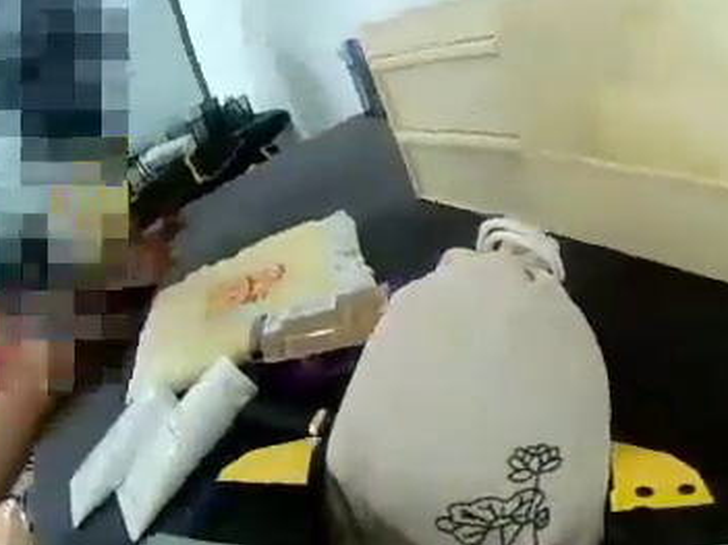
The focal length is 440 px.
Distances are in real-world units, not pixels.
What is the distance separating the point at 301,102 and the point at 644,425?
1.263 metres

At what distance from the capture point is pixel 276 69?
1.252 metres

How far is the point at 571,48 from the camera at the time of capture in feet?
0.518

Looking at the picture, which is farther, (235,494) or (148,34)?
(148,34)

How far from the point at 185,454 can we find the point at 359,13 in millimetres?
800

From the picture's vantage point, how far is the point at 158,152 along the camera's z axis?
1.316 meters

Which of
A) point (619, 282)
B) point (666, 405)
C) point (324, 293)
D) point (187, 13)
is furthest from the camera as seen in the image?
point (187, 13)

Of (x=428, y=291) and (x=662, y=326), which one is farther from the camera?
(x=662, y=326)

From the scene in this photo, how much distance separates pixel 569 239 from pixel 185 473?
0.247m

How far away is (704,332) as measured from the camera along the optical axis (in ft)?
0.459

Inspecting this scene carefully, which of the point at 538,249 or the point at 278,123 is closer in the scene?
the point at 538,249

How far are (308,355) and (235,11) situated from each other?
150.4 centimetres

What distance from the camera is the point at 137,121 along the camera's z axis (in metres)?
2.208

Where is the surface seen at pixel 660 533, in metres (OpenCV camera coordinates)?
(0.050, 0.050, 0.056)

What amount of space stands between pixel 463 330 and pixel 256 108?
5.783 feet

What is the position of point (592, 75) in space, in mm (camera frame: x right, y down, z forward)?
(95, -86, 157)

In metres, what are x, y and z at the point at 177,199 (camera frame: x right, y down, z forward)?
(-0.172, -0.061, 0.368)

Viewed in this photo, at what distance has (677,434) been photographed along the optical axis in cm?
11.5

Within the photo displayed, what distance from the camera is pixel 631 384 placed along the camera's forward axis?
0.462 feet

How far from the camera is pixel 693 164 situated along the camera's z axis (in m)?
0.138

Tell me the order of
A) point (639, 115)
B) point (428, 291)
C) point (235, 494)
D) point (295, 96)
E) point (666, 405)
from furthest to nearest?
point (295, 96) > point (639, 115) > point (666, 405) > point (428, 291) > point (235, 494)

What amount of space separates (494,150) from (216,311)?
20.8cm

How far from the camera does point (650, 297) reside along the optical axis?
170mm
